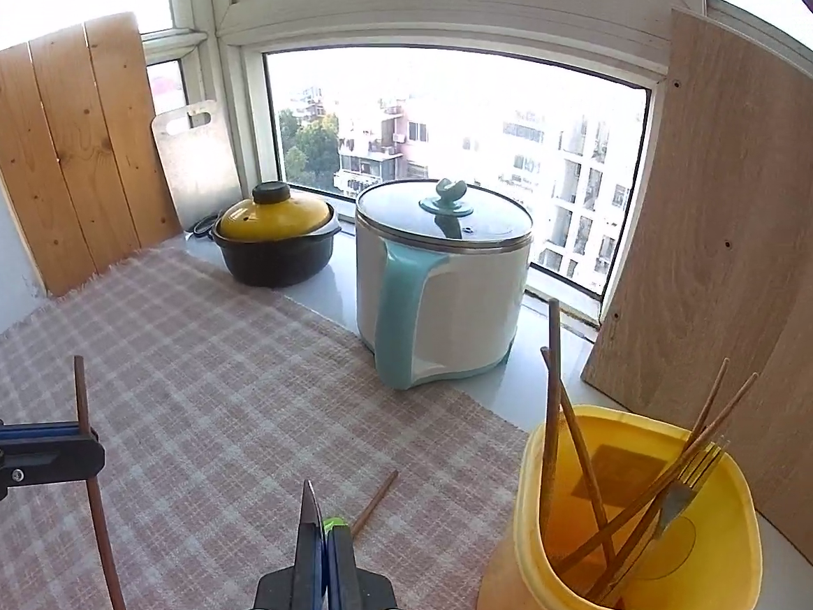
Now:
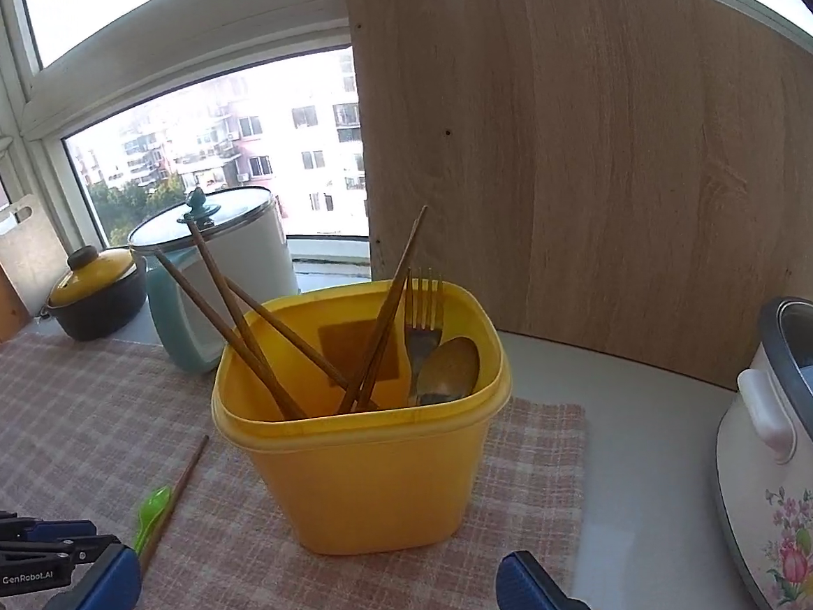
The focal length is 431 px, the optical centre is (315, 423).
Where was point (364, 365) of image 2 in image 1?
[635, 511]
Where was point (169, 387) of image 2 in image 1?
[354, 388]
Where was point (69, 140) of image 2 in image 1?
[271, 57]
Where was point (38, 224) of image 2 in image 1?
[215, 135]
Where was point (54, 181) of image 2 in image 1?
[243, 94]
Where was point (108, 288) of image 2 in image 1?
[295, 240]
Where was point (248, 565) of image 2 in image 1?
out of view
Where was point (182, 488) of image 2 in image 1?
[358, 528]
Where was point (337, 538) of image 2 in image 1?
out of view
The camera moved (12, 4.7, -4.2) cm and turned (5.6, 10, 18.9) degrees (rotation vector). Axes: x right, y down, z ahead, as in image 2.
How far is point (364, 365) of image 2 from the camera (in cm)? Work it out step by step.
Match in image 1: (635, 511)
Lens distortion: too large to triangulate
Depth by eye ~ 25.5 cm
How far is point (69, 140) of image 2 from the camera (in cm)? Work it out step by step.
Match in image 1: (271, 57)
Lens distortion: too large to triangulate
Depth by eye ~ 62.3 cm
